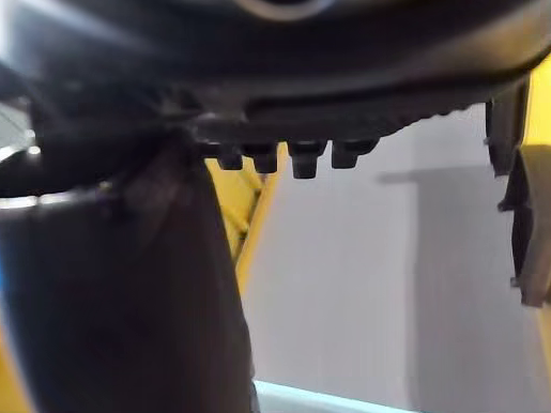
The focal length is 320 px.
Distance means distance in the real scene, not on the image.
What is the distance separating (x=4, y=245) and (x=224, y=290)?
0.123ft

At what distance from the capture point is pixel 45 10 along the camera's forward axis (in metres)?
0.049

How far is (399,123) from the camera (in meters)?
0.070

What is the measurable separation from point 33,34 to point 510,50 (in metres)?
0.082

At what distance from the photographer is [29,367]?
0.160 feet

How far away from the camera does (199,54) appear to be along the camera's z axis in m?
0.054

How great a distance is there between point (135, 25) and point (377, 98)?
4.4 centimetres

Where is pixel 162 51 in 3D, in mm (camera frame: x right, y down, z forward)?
(-20, -27, 54)

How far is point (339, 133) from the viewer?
0.065 m

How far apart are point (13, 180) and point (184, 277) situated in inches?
1.18

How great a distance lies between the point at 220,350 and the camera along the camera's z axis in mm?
71

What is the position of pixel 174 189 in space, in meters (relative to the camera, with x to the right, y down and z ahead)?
(-0.016, -0.003, 0.051)

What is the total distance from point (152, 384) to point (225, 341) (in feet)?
0.053

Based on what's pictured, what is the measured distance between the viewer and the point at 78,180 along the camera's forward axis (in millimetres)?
44

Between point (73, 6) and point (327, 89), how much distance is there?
0.143ft

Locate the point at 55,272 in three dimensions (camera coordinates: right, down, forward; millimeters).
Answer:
(-32, 10, 46)

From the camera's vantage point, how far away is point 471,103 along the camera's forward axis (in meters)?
0.067

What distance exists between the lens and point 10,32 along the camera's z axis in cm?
4.9
